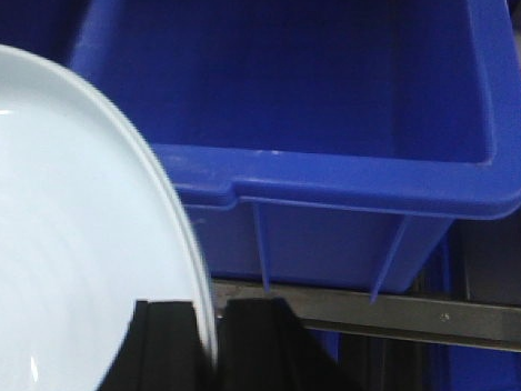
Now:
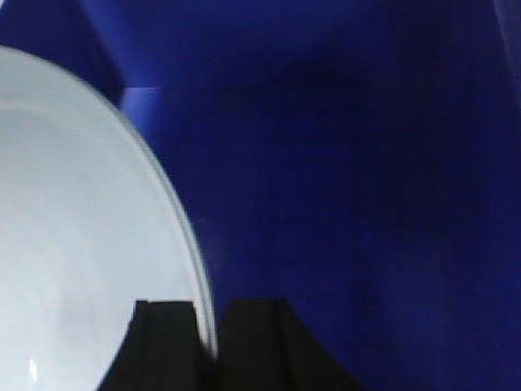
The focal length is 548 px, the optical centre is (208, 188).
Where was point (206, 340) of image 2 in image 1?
on the gripper
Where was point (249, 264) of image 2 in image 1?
[234, 32]
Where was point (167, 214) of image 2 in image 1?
moved
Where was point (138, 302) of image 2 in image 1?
on the gripper
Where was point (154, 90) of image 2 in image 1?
out of view
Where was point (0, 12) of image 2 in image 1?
out of view
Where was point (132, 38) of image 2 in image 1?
out of view
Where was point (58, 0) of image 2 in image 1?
out of view
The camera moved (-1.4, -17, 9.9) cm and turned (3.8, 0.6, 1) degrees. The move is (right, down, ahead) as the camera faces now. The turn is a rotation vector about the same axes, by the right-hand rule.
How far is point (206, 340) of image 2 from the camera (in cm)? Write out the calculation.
Match in image 1: it moves with the camera, so can't triangulate
Estimated depth ≈ 10.0 cm
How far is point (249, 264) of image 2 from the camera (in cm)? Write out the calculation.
Match in image 1: (234, 32)
Lens distortion: small
Without the rotation = (234, 32) rotated by (-3.8, -0.6, -1) degrees = (226, 70)
Shift in y = 70 - 264 = -194 px
Pixels from centre = 70 - 188 = -118 px
Depth = (focal length · move down - pixels from centre · move ahead) / shift = (548 · (-17) - (-118) · 9.9) / (-194) = (-9316 - (-1168.2)) / (-194) = -8147.8 / (-194) = 42.0 cm
